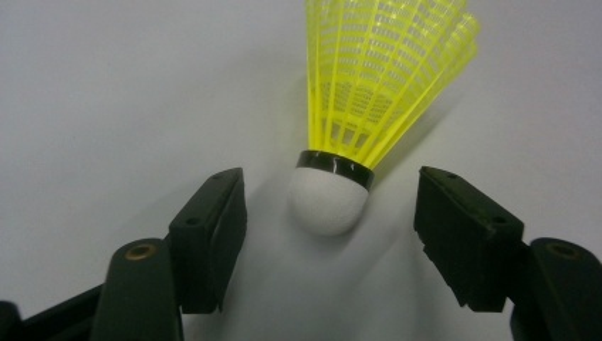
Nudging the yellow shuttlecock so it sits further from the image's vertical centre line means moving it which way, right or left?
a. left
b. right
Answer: b.
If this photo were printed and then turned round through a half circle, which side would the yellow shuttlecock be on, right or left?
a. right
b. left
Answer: b.
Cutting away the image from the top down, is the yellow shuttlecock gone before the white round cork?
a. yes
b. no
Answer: a.
